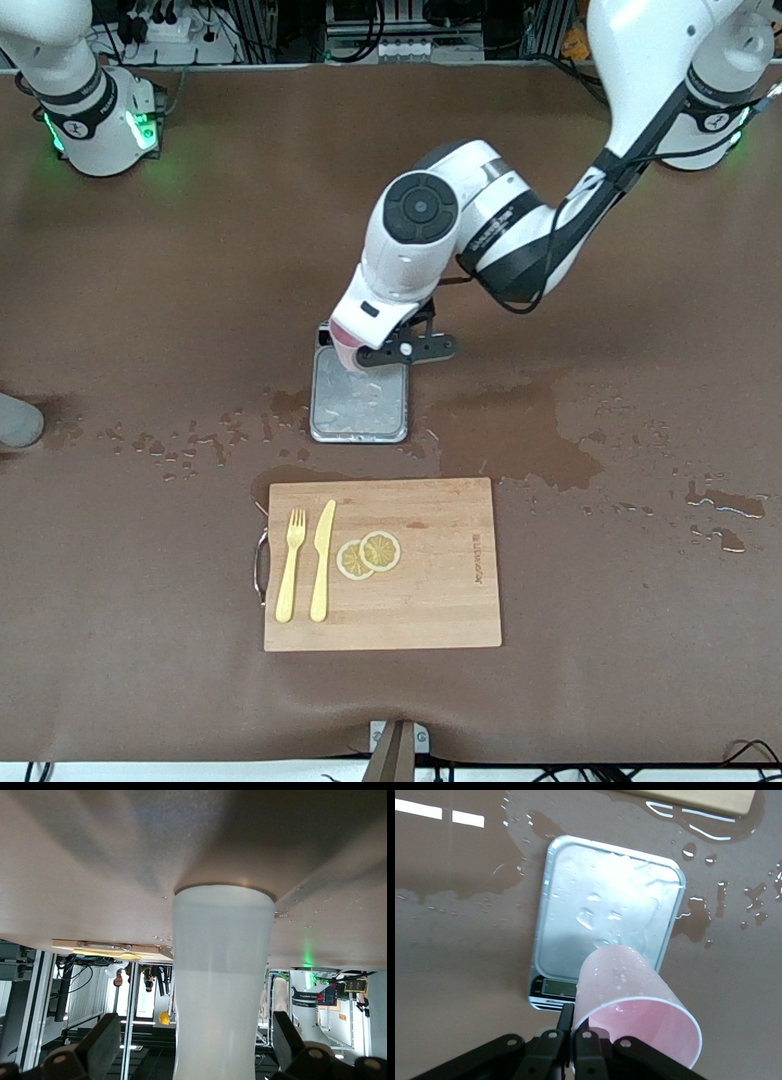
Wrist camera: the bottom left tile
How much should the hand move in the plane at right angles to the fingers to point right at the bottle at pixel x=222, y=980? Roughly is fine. Shift 16 mm to the right and 29 mm up.
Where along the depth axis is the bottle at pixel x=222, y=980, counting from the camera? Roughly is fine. Approximately 143 mm.
